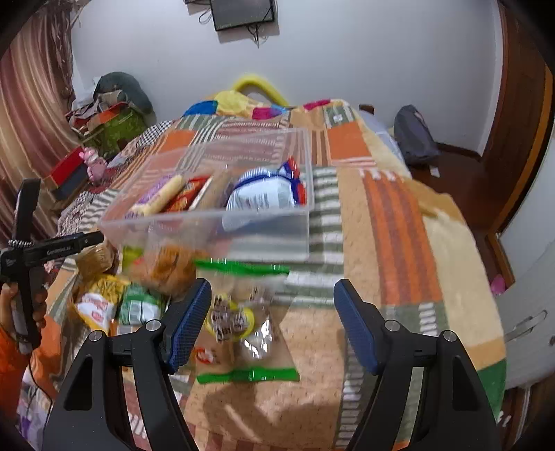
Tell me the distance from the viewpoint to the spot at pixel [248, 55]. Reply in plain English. Looks like 43.1 inches.
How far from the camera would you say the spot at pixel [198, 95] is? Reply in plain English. Roughly 52.7 inches from the viewpoint.
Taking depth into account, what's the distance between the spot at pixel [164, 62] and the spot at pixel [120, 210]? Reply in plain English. About 64.2 inches.
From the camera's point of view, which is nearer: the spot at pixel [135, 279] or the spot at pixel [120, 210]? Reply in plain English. I'd say the spot at pixel [135, 279].
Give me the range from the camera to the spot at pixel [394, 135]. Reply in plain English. The camera is 49.2 inches from the spot at pixel [394, 135].
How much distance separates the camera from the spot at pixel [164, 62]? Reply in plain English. Maybe 43.1 inches.
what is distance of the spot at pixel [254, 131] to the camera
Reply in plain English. It's roughly 21.7 inches from the lens.
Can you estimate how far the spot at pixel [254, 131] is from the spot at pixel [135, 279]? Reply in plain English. They're about 19.9 inches apart.
